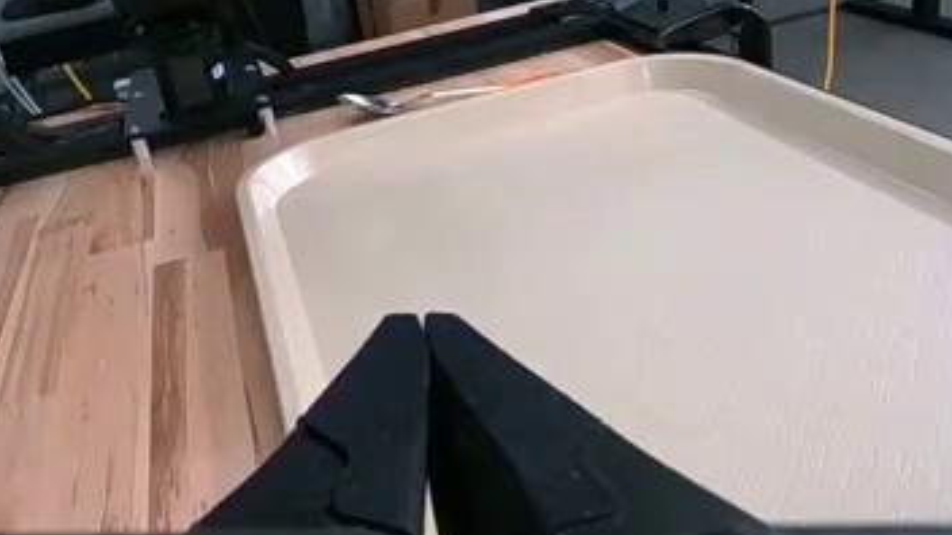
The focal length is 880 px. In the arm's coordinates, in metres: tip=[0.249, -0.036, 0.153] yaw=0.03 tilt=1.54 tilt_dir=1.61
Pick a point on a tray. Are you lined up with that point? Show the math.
Tray: at (874, 328)
Going straight down, the gripper lands: below the picture
Gap right in the picture ≈ 0.180 m
Gap up in the picture ≈ 0.221 m
Picture right, in the arm's axes = (cos(yaw), sin(yaw)) = (cos(0.03), sin(0.03)) = (1.000, 0.030)
Picture up, in the arm's axes = (-sin(yaw), cos(yaw)) = (-0.030, 1.000)
Move = gap right × picture right + gap up × picture up = 0.180 × (1.000, 0.030) + 0.221 × (-0.030, 1.000) = (0.173, 0.226) m
Target = tip + move = (0.249, -0.036) + (0.173, 0.226) = (0.422, 0.190) m
Length of the move = √(0.173² + 0.226²) = 0.285 m
Lined up (within 0.02 m)? 0.285 ≥ 0.02, so no
